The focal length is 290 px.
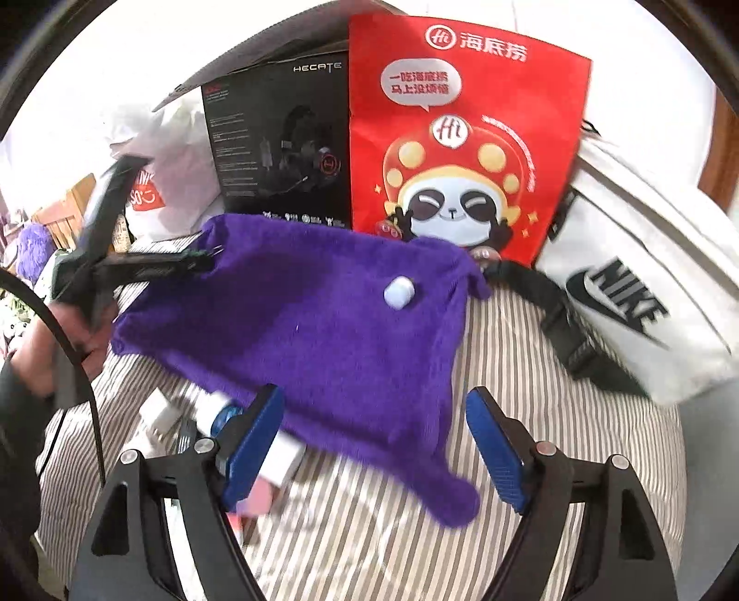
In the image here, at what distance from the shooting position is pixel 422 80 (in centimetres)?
19.2

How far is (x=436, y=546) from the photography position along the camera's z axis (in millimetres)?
141

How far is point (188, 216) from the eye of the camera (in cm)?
35.2

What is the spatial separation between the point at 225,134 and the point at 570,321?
17.98 inches

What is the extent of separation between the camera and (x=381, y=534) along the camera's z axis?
14.9 cm

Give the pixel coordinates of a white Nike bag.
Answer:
(646,297)

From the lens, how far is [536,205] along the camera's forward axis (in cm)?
24.9

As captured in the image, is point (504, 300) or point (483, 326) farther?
point (504, 300)

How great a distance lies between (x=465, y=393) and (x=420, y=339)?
0.205 feet

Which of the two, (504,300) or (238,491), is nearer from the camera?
(238,491)

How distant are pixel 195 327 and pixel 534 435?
1.103 ft

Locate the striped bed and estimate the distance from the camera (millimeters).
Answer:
(508,352), 249 millimeters

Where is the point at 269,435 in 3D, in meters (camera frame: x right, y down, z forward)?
(-0.039, 0.044, 0.093)

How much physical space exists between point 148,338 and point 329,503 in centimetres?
22.6

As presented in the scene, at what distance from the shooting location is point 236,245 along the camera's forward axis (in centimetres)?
33.7

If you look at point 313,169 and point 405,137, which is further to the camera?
point 313,169

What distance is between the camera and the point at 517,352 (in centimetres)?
24.9

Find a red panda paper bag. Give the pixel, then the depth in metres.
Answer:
[462,153], 0.234 metres

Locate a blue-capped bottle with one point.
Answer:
(222, 410)

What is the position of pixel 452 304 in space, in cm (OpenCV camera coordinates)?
(6.8, -0.8, 24.4)

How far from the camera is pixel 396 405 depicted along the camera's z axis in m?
0.209
